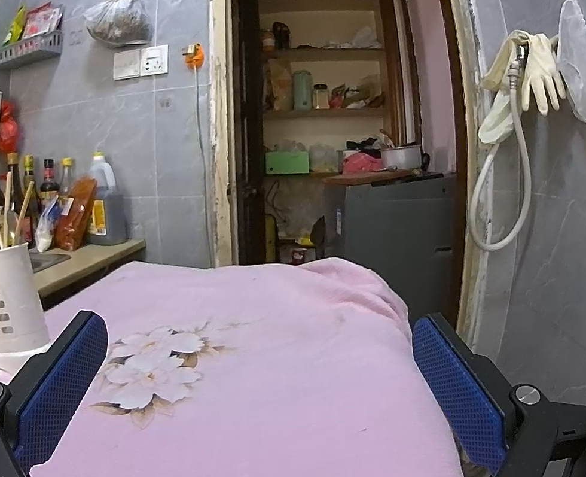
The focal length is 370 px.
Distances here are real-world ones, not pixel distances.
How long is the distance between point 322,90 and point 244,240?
55.85 inches

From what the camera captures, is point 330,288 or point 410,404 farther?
point 330,288

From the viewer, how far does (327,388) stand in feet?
1.014

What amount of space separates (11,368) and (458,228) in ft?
3.642

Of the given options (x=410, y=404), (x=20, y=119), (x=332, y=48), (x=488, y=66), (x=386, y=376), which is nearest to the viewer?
(x=410, y=404)

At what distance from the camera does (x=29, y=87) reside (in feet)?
2.947

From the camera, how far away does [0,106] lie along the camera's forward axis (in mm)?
815

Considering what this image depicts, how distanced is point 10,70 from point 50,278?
33.91 inches

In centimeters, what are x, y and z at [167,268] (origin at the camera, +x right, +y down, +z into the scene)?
(-23.4, 5.8, 65.9)

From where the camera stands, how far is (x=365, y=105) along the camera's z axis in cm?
210.3

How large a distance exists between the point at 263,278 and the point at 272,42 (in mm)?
1900

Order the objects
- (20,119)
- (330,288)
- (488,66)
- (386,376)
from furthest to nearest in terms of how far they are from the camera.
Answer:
(20,119), (488,66), (330,288), (386,376)

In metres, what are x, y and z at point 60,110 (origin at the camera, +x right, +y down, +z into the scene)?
(-0.707, -0.383, 0.910)

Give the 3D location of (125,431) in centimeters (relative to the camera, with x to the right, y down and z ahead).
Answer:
(-12.5, 15.4, 23.6)

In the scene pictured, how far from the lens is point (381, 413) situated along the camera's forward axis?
0.263m

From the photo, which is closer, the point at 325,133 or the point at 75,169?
the point at 75,169

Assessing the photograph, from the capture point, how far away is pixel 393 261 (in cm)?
132.6

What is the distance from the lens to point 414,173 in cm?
134.0

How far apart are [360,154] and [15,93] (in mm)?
1698

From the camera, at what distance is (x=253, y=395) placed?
301mm

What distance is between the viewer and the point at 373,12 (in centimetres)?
202.5

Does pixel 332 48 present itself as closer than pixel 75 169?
No

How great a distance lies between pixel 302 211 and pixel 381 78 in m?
0.978
